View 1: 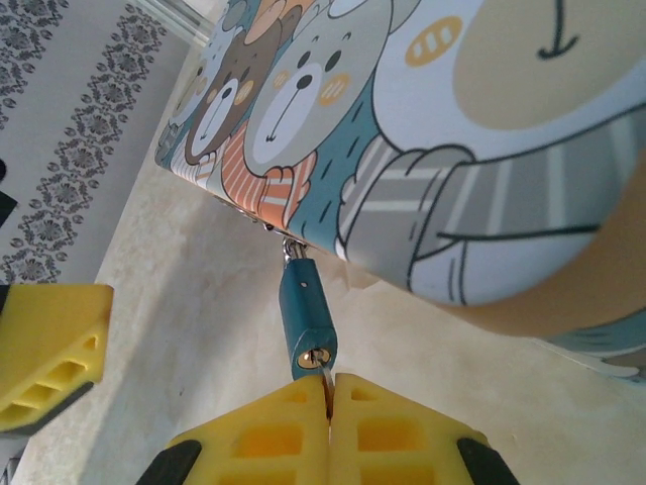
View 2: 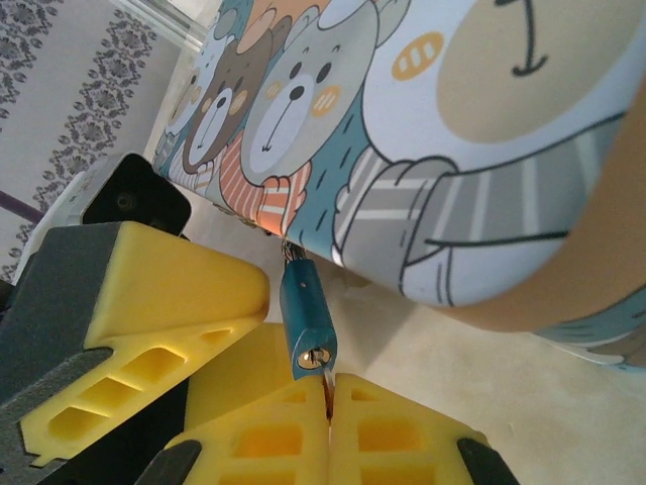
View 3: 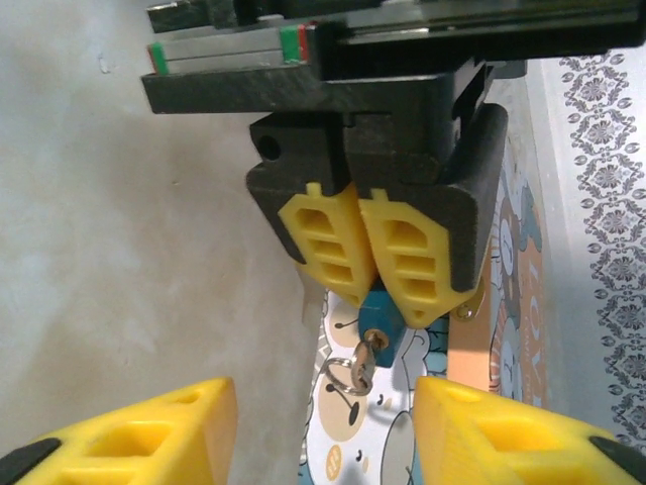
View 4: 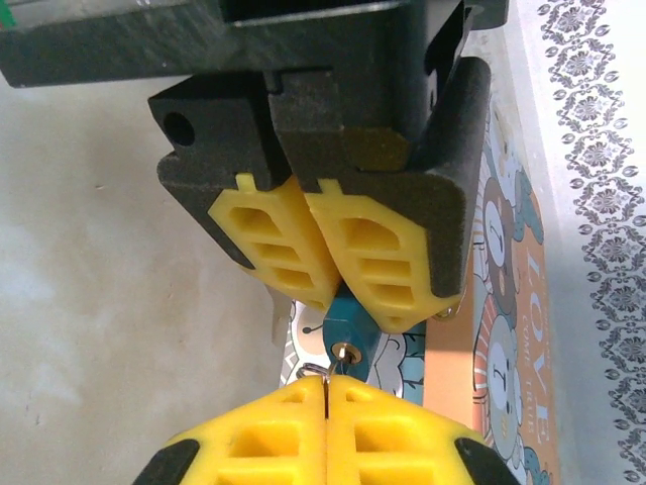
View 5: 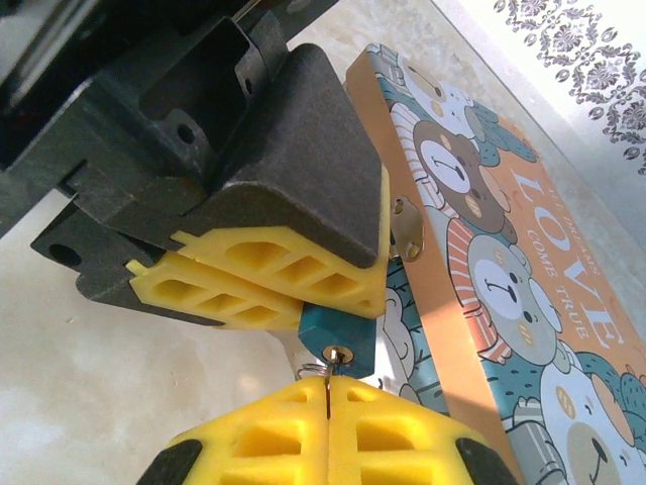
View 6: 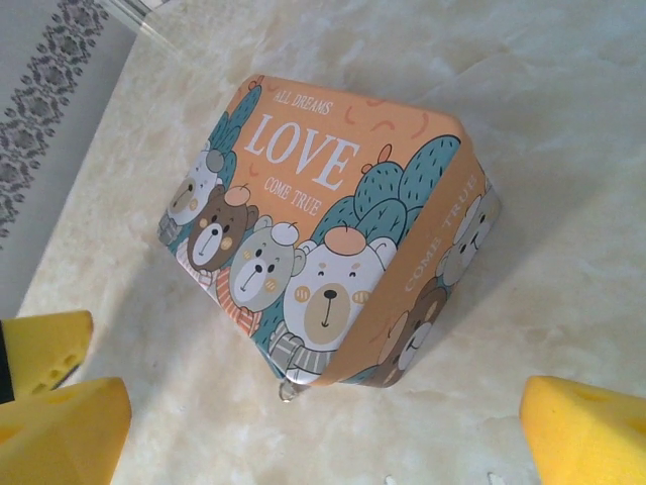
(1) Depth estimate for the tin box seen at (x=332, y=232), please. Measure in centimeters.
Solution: About 18 cm.
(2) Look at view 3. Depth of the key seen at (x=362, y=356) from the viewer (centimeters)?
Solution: About 12 cm.
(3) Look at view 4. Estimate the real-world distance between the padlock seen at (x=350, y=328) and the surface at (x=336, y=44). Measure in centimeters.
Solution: About 7 cm.
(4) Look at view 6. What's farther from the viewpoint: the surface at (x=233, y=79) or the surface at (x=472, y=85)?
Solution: The surface at (x=233, y=79).
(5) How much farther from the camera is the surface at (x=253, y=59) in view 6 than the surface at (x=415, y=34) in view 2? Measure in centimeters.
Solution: 36 cm.
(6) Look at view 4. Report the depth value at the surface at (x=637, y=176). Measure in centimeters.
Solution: About 46 cm.
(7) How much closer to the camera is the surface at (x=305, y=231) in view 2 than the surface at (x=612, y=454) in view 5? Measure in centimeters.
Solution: 6 cm.
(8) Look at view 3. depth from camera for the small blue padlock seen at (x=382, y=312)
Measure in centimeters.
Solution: About 12 cm.
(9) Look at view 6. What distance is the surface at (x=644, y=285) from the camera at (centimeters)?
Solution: About 16 cm.
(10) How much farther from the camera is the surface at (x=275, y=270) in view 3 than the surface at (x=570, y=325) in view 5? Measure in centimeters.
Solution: 4 cm.
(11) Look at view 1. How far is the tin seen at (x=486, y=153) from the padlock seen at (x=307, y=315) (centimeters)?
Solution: About 6 cm.
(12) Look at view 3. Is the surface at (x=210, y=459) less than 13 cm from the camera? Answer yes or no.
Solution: Yes.
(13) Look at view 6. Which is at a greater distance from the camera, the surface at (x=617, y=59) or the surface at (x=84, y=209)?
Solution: The surface at (x=84, y=209).
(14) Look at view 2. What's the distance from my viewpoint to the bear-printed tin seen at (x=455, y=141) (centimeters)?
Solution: About 5 cm.
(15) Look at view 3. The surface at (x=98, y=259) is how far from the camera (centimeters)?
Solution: About 13 cm.
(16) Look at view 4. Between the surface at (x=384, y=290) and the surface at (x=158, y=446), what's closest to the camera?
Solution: The surface at (x=384, y=290).
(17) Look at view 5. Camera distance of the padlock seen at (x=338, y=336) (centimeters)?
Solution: About 10 cm.
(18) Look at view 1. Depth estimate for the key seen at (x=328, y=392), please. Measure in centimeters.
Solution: About 8 cm.
